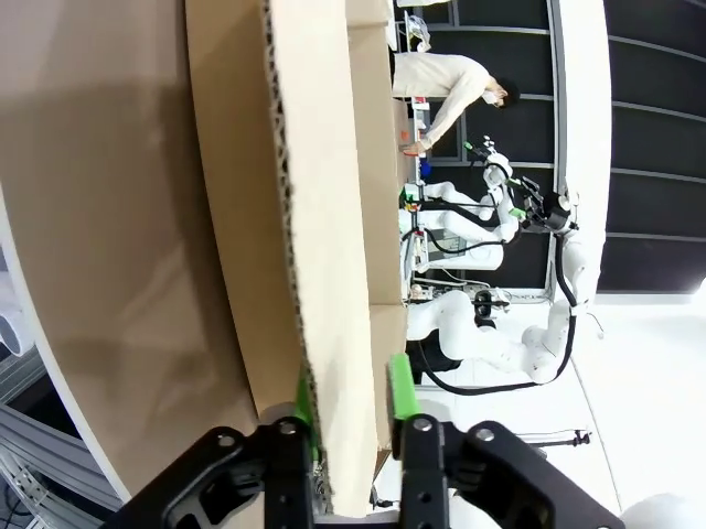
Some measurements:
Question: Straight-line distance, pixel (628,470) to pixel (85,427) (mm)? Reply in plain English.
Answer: roughly 3614 mm

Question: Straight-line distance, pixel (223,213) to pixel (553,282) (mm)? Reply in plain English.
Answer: roughly 5753 mm

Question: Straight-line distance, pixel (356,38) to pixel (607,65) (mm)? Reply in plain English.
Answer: roughly 4768 mm

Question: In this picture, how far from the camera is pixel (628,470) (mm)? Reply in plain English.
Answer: The depth is 2402 mm.

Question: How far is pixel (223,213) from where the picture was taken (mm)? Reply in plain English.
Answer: 219 mm from the camera.

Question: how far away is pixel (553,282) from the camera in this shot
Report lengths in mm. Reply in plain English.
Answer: 5179 mm, roughly.

